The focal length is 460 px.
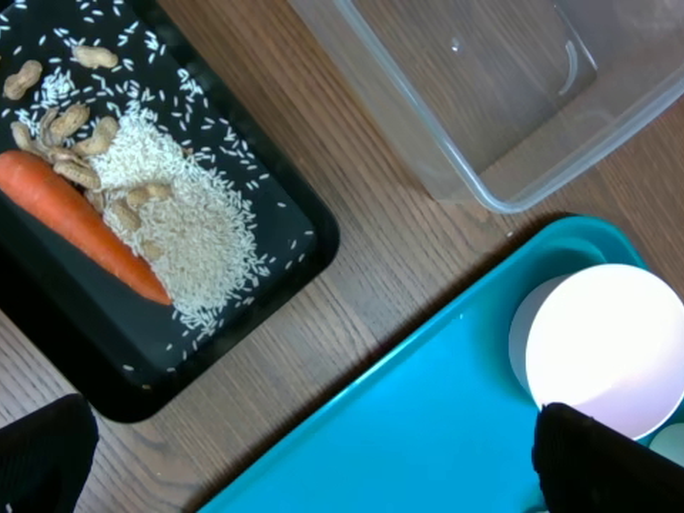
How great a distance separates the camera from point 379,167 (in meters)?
0.330

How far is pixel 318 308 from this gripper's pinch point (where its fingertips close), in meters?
0.234

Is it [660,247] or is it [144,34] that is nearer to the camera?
[144,34]

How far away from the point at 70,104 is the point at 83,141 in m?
0.027

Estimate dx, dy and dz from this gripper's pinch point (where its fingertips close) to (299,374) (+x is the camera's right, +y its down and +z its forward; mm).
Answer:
(-24, 50, 233)

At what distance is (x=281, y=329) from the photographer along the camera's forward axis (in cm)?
32.5

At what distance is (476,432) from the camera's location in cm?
34.7

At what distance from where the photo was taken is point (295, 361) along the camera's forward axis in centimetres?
32.7

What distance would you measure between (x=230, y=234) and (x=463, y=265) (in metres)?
0.169

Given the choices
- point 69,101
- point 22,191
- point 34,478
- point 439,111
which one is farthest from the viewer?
point 439,111

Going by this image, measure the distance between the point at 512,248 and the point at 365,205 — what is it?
115 millimetres

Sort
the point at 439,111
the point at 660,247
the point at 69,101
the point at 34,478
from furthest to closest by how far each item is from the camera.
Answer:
the point at 660,247 > the point at 439,111 > the point at 69,101 > the point at 34,478

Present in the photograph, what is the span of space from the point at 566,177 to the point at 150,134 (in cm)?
25.2

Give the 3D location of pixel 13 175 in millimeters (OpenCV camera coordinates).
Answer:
(-198, -48, 266)

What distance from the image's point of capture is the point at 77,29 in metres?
0.291

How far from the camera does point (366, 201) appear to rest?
12.99 inches

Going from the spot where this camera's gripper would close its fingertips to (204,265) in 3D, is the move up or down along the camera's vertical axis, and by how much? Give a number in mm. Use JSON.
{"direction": "up", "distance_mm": 28}

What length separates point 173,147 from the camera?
302 millimetres

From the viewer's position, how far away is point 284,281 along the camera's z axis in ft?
1.048

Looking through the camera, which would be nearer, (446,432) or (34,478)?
(34,478)

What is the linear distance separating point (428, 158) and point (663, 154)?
0.666 ft

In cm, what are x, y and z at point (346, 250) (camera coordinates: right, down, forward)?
(0.3, -0.5, 32.9)

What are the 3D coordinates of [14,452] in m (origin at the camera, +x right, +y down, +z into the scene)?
(-0.050, 0.030, 0.068)

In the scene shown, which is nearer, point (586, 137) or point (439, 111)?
point (586, 137)

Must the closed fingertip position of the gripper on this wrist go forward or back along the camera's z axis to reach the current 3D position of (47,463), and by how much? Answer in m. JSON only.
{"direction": "back", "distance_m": 0.019}

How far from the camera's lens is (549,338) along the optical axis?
336mm

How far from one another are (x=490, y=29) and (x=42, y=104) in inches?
12.26
